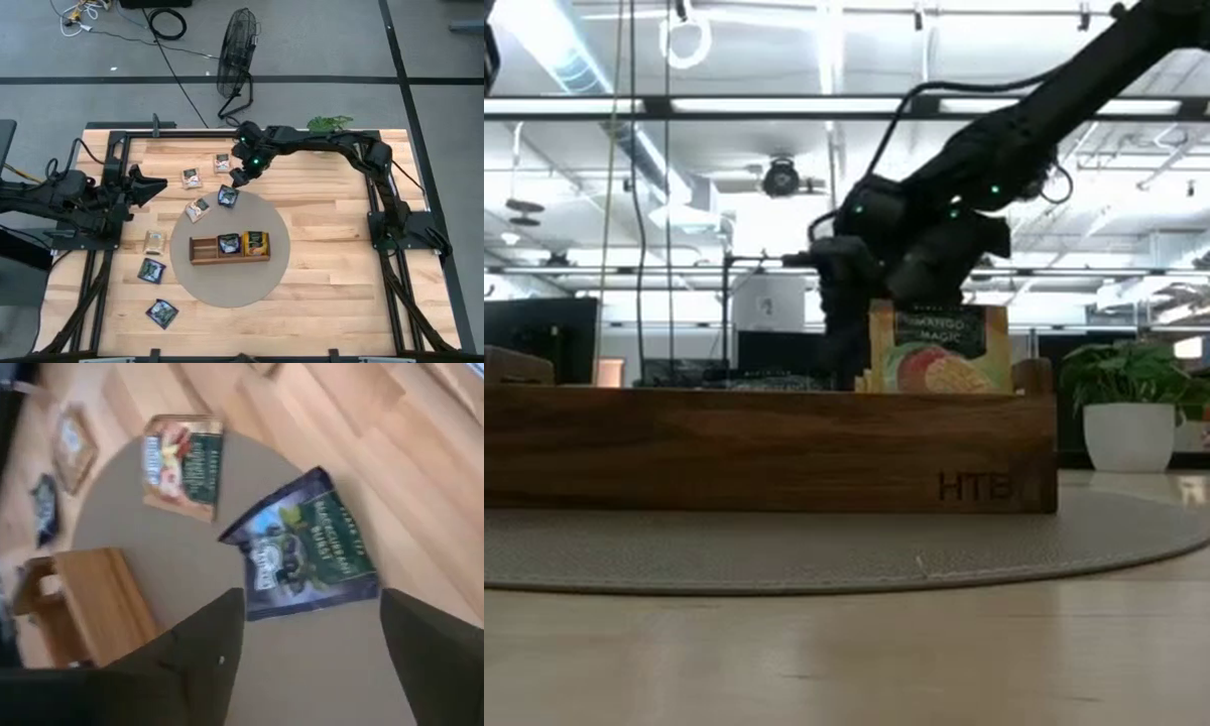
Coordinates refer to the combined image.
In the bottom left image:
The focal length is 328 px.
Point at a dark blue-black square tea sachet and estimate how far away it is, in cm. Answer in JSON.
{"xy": [303, 547], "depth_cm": 16.2}
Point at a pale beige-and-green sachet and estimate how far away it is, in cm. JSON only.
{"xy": [183, 466], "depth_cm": 21.4}
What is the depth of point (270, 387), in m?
0.18
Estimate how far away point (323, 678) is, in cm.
17.0
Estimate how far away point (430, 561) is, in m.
0.14
